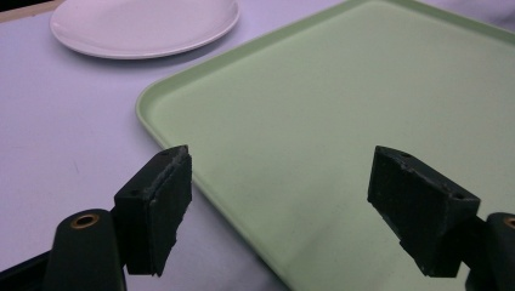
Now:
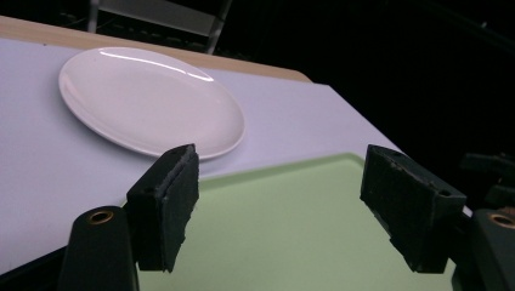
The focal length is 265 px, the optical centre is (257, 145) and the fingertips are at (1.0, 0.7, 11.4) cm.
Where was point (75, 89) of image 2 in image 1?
[70, 33]
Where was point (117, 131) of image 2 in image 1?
[119, 50]
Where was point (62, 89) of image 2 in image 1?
[56, 34]
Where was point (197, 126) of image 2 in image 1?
[191, 24]
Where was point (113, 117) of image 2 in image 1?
[113, 43]
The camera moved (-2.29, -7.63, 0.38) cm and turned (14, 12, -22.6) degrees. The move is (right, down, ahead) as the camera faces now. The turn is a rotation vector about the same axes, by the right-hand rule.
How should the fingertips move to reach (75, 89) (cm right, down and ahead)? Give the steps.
Match in image 1: (70, 33)
Lens distortion: small
With the camera's turn undone = (70, 33) rotated by (-14, -12, 22.6) degrees = (53, 15)
Disparity in y = 15 - 89 = -74 px
Pixels from centre = 15 - 145 = -130 px
Depth = (focal length × move down - pixels from centre × move ahead) / disparity = (265 × (-7.63) - (-130) × 0.38) / (-74) = (-2021.95 - (-49.4)) / (-74) = -1972.55 / (-74) = 26.7 cm
Right of the camera ≈ -18.6 cm
Down from the camera ≈ -5.8 cm
From the fingertips = (right, down, depth) - fingertips = (-18.6, -5.8, 26.7) - (1.0, 0.7, 11.4) = (-19.6, -6.5, 15.3) cm
If I closed now, would that point be between the fingertips? no
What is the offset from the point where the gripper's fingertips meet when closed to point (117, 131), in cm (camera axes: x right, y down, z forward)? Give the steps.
Match in image 1: (119, 50)
Lens distortion: small
With the camera's turn undone = (119, 50) rotated by (-14, -12, 22.6) degrees = (95, 53)
Disparity in y = 53 - 131 = -78 px
Pixels from centre = 53 - 145 = -92 px
Depth = (focal length × move down - pixels from centre × move ahead) / disparity = (265 × (-7.63) - (-92) × 0.38) / (-78) = (-2021.95 - (-34.96)) / (-78) = -1986.99 / (-78) = 25.5 cm
Right of the camera ≈ -13.7 cm
Down from the camera ≈ -1.4 cm
From the fingertips = (right, down, depth) - fingertips = (-13.7, -1.4, 25.5) - (1.0, 0.7, 11.4) = (-14.7, -2.1, 14.1) cm
If I closed now, would that point be between the fingertips? no
